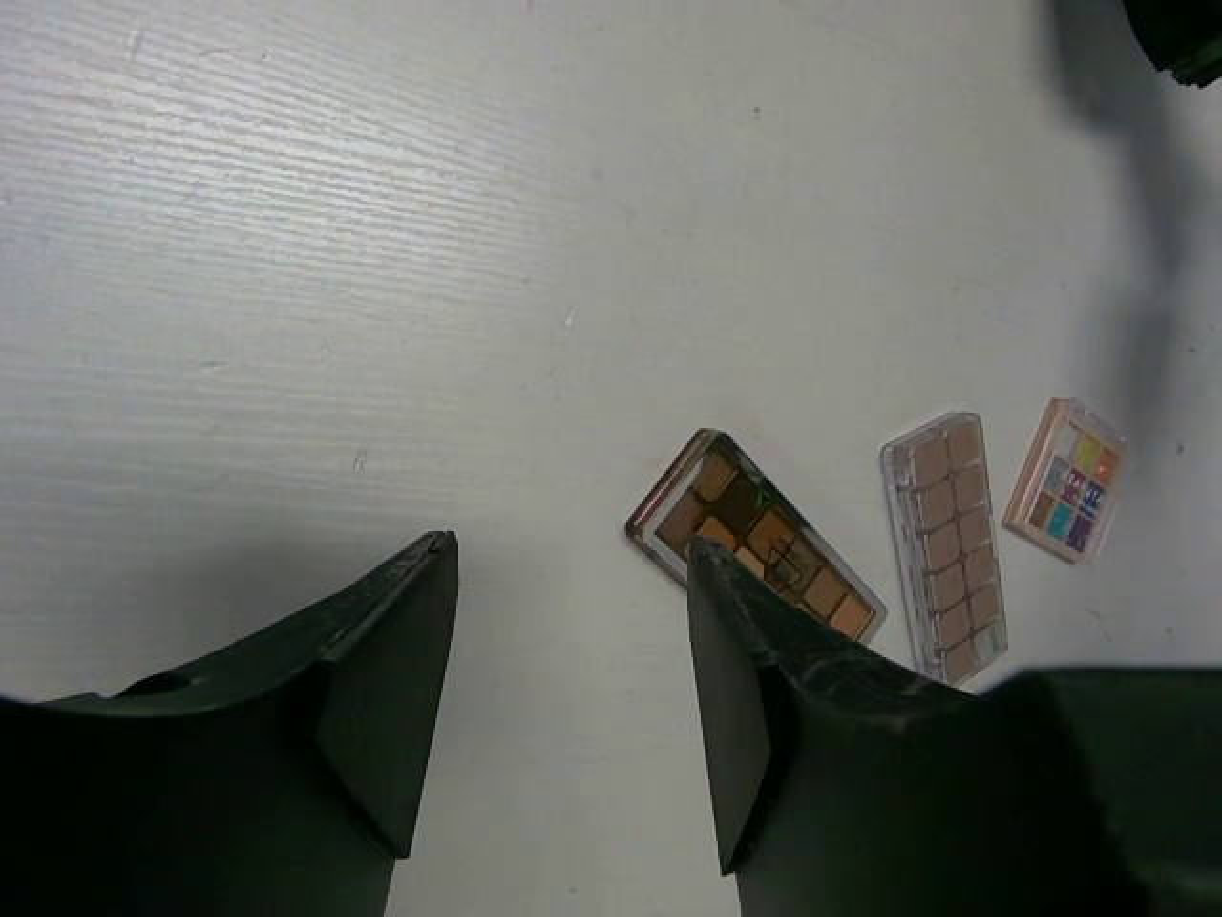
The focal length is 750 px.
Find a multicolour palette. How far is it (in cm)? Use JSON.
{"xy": [1062, 501], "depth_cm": 38.6}
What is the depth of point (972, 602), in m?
0.357
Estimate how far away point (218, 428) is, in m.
0.214
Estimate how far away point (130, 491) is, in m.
0.206
